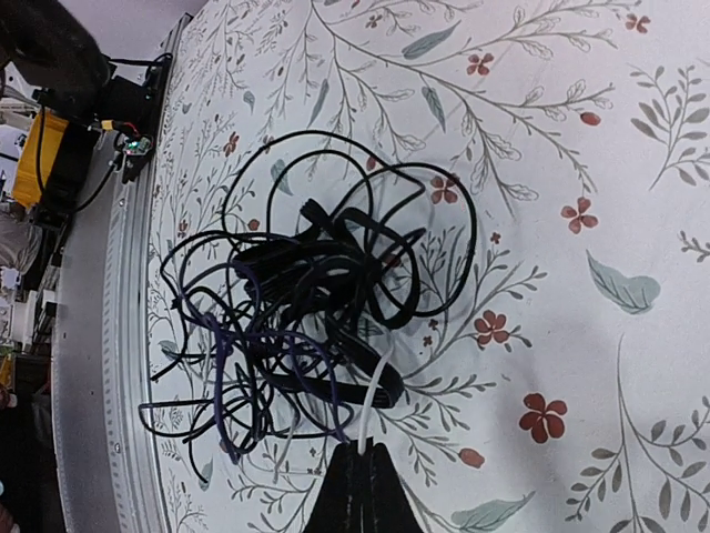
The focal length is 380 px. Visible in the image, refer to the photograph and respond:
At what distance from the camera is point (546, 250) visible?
0.118 metres

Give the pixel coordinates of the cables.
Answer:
(301,322)

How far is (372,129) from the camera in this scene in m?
0.177

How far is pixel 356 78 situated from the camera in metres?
0.192

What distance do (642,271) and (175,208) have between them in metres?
0.317

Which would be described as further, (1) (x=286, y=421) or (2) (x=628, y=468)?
(1) (x=286, y=421)

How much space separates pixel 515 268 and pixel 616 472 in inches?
3.08

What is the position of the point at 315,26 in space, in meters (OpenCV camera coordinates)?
(-0.029, -0.169, 0.232)

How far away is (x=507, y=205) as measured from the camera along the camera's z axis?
0.425ft

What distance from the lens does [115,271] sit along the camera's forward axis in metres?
0.362

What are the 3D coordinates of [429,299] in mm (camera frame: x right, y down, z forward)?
(28, 13, 141)

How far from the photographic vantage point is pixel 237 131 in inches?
10.09

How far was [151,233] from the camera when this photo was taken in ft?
1.039

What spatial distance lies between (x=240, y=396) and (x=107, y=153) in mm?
576

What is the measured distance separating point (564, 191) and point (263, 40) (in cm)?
27.2

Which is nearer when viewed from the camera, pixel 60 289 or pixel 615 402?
pixel 615 402

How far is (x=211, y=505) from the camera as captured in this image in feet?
0.639

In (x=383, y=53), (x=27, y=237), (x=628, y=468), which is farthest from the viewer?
(x=27, y=237)
